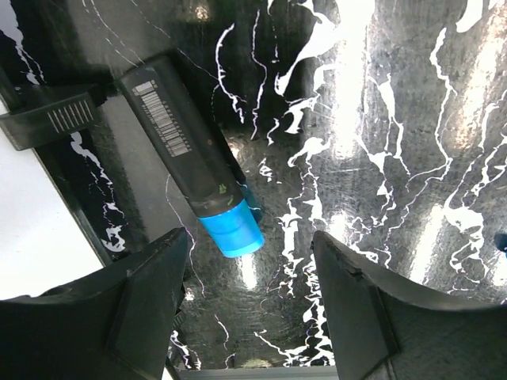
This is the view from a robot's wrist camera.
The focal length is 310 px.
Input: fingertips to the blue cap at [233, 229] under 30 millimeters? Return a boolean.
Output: True
